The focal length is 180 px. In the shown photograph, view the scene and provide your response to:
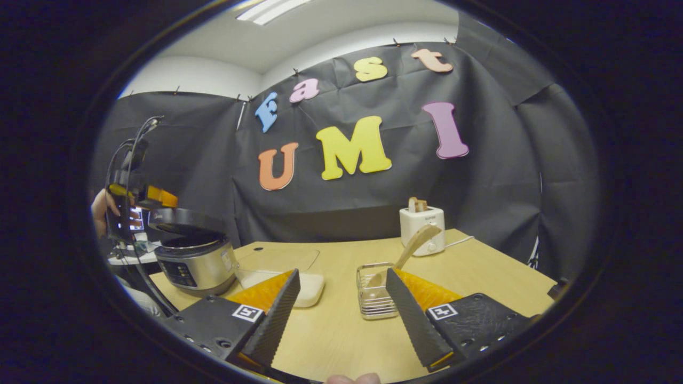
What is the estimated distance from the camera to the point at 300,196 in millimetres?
960

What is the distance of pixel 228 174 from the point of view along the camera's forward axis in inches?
46.93

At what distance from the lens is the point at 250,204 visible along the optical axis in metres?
1.118

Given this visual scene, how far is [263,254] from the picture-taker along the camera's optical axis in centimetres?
79.6

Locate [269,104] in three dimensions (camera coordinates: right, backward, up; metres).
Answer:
(-0.572, -1.125, 0.960)

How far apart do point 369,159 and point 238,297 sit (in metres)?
0.803

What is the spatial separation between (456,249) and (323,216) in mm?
652

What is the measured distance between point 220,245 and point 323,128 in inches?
33.10

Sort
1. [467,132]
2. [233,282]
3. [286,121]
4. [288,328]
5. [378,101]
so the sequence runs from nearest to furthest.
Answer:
[288,328], [233,282], [467,132], [378,101], [286,121]

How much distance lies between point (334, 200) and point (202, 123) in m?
1.356

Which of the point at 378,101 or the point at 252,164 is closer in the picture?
the point at 378,101

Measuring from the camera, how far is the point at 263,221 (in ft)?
3.576

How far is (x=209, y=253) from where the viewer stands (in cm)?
31.8

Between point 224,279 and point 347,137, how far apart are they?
0.855 metres

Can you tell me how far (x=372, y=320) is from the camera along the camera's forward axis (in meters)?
0.262

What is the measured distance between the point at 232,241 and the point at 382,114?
137.5cm

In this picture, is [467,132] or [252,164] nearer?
[467,132]

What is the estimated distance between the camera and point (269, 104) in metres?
1.125

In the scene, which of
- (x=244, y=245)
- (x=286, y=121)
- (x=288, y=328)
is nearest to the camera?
(x=288, y=328)

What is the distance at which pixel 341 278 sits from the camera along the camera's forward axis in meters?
0.476

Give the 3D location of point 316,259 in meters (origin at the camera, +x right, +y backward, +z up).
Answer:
(-0.092, -0.674, -0.232)

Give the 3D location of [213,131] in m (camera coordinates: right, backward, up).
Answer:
(-1.061, -1.068, 0.736)

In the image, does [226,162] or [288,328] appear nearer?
[288,328]
